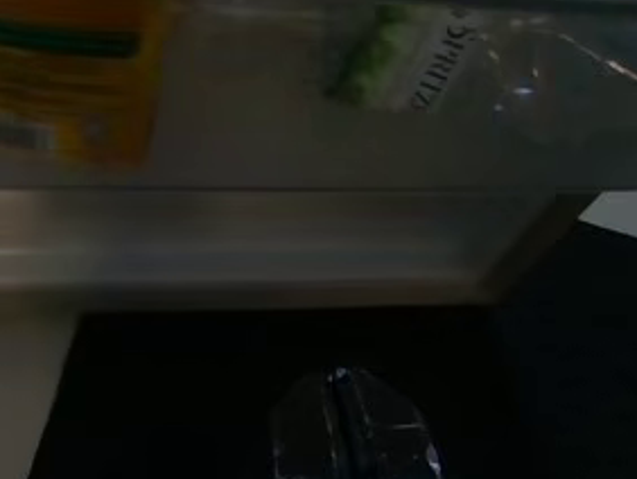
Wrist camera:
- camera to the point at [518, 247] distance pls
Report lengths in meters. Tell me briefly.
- The point at [518, 247] has a depth from the camera of 0.659 m.
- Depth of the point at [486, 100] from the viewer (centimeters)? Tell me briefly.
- From where the picture was taken, the point at [486, 100] is about 30.4 cm away.
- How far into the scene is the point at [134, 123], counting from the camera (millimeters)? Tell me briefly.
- Looking through the camera, the point at [134, 123] is about 269 mm away.
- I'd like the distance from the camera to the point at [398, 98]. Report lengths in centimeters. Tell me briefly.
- The point at [398, 98] lies at roughly 29.5 cm from the camera.
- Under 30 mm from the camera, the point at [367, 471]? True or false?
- false
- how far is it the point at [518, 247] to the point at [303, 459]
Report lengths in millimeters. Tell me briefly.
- The distance from the point at [518, 247] to the point at [303, 459] is 591 mm.
